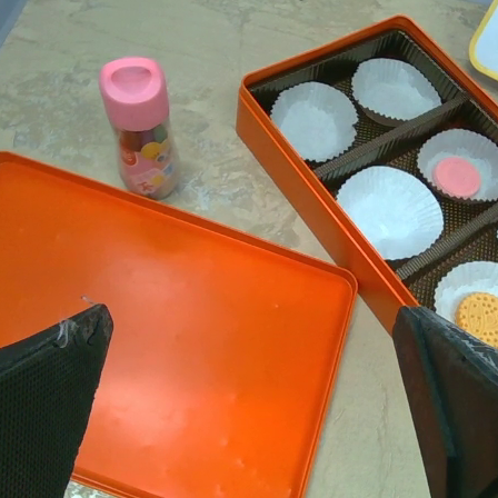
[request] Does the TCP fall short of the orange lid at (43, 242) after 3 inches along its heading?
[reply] Yes.
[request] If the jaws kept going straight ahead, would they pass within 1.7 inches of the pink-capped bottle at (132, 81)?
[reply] No.
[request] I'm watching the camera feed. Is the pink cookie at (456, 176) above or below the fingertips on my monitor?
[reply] The pink cookie at (456, 176) appears above the fingertips in the photo.
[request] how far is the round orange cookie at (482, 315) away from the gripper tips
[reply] Around 11.3 inches to the round orange cookie at (482, 315).
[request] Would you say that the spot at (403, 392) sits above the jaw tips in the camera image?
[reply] No.
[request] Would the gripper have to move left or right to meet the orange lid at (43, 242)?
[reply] Left, that's it.
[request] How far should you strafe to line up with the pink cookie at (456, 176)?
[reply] Best guess: 6.4 inches to the right.
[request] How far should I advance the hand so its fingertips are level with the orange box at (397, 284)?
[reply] About 4.7 inches, forward only.
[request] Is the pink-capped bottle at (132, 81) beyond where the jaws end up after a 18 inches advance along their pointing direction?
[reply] No.
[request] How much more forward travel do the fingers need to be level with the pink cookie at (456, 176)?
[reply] About 10.1 inches.
